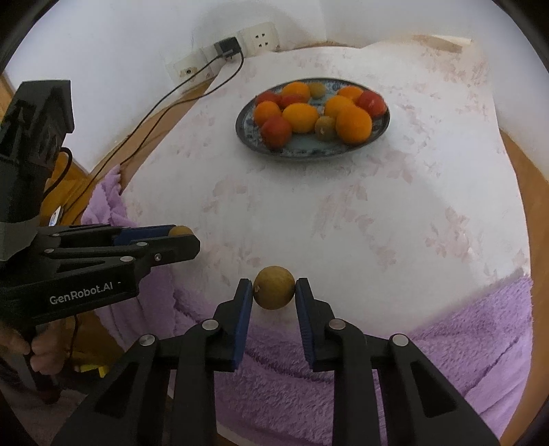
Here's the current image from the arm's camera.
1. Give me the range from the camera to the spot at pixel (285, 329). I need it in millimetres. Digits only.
129
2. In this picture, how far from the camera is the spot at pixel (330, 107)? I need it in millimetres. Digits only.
181
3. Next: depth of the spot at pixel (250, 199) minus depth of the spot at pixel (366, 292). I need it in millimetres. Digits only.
60
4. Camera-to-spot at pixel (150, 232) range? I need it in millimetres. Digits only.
148
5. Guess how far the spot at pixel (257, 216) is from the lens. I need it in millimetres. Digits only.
178
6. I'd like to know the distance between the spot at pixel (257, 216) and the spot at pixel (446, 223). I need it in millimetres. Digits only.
162
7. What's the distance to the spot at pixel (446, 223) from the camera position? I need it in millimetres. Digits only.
131
